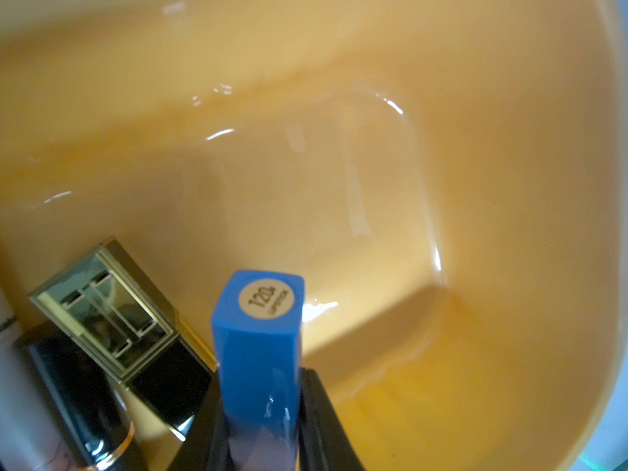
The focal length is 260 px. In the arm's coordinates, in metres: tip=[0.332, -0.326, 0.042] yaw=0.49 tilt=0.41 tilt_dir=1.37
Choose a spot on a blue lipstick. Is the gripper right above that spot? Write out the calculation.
Blue lipstick: pixel (256, 346)
Going straight down, the gripper lands at: (278, 381)
Error right in the picture ≈ -0.013 m
Error up in the picture ≈ 0.032 m
Picture right, in the arm's axes = (cos(yaw), sin(yaw)) = (cos(0.49), sin(0.49)) = (0.882, 0.471)
Picture up, in the arm's axes = (-sin(yaw), cos(yaw)) = (-0.471, 0.882)
Move = error right × picture right + error up × picture up = -0.013 × (0.882, 0.471) + 0.032 × (-0.471, 0.882) = (-0.027, 0.022) m
Target = tip + move = (0.332, -0.326) + (-0.027, 0.022) = (0.305, -0.304) m
Distance to move = √((-0.027)² + 0.022²) = 0.035 m
Lined up (within 0.02 m)? 0.035 ≥ 0.02, so no
